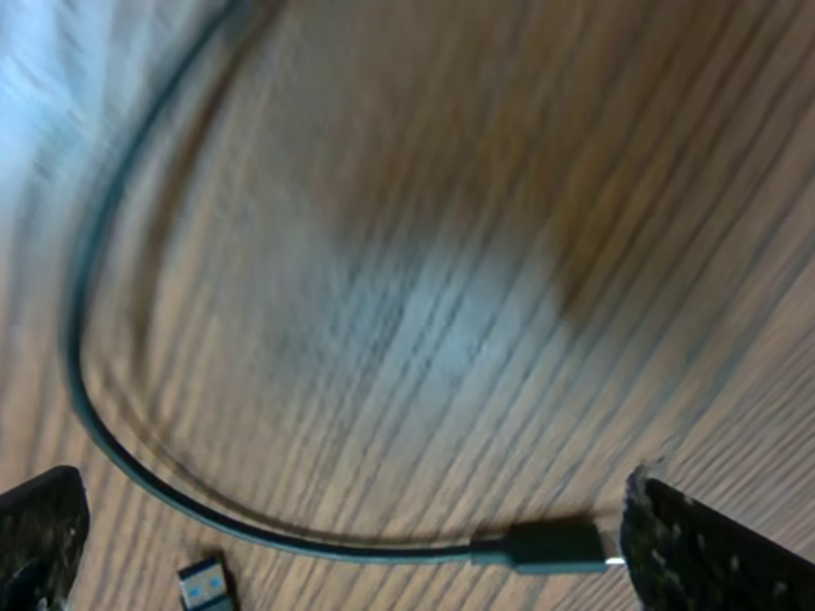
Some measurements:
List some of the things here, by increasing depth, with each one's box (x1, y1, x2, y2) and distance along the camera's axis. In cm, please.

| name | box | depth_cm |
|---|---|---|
| small USB connector | [470, 519, 623, 575] | 14.9 |
| black USB cable | [61, 0, 613, 574] | 15.0 |

